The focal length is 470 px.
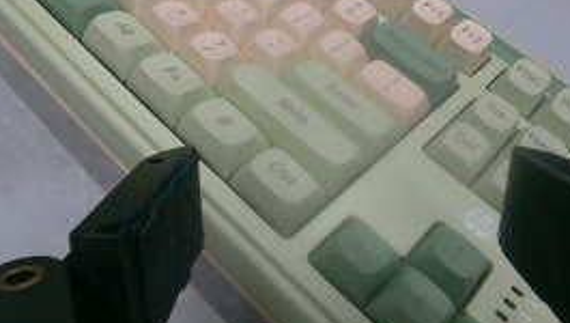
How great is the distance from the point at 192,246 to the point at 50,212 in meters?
0.068

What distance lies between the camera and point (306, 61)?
0.533ft

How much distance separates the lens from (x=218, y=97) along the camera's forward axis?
0.141m

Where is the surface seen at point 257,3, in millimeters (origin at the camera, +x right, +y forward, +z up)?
(-10, 174, 58)

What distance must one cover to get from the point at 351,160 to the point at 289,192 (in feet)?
0.074

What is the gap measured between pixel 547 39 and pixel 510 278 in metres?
0.201

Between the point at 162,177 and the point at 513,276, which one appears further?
the point at 513,276

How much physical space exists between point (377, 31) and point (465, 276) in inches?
3.74

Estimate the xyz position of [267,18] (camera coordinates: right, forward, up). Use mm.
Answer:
(-6, 173, 53)

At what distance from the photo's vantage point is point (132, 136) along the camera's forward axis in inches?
5.41

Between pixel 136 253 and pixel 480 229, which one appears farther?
pixel 480 229

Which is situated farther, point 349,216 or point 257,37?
point 257,37

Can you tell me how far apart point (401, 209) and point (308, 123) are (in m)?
0.038

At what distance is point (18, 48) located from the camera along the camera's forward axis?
0.534ft

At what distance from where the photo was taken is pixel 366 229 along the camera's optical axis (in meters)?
0.125

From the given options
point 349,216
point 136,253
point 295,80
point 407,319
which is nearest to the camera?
point 136,253

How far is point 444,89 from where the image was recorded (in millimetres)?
163

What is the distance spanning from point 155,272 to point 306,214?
0.193ft

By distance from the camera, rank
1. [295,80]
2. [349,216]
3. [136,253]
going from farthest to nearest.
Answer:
1. [295,80]
2. [349,216]
3. [136,253]

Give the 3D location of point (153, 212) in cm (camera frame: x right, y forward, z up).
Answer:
(-2.0, 7.4, -0.8)

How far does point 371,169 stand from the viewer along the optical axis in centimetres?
14.3

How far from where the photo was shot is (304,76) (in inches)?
6.03

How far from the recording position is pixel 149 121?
0.457 feet
